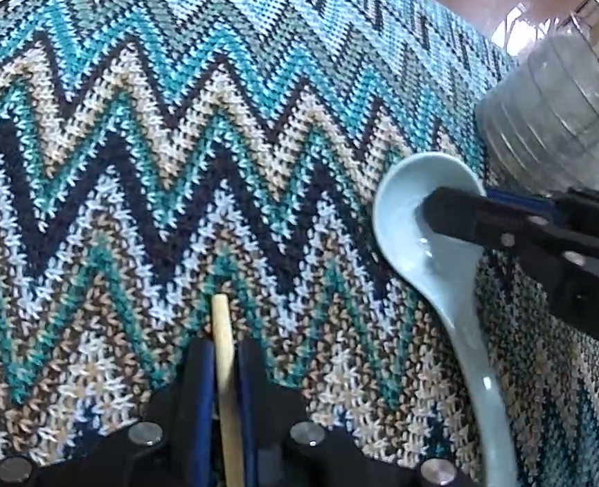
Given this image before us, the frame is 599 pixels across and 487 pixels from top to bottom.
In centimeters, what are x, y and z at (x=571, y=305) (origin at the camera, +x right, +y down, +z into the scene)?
(9.3, 2.0, 12.2)

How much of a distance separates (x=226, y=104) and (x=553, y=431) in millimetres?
220

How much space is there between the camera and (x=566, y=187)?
0.222m

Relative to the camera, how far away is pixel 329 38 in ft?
0.715

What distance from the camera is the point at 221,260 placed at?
13.5 cm

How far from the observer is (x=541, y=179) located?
223mm

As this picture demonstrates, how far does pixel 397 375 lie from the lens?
0.478 feet

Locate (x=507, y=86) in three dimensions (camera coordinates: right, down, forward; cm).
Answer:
(12.6, -9.0, 21.8)

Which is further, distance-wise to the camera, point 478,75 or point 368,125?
point 478,75

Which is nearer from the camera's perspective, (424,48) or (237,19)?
(237,19)

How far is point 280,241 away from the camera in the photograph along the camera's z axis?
147 mm

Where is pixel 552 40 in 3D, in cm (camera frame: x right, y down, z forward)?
(14.6, -10.9, 18.6)

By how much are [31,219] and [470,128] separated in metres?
0.236

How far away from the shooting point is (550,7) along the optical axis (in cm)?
80.4

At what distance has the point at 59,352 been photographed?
101mm

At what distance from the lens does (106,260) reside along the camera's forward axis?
0.388 feet

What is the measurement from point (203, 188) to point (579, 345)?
225mm

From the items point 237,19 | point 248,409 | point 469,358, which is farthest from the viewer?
point 237,19

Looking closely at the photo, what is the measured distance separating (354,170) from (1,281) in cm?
14.0

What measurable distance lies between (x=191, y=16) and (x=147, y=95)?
63mm

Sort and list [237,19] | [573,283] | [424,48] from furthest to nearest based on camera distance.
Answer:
[424,48]
[237,19]
[573,283]

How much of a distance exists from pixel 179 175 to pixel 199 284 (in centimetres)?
4.0

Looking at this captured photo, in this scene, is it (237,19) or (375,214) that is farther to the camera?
(237,19)
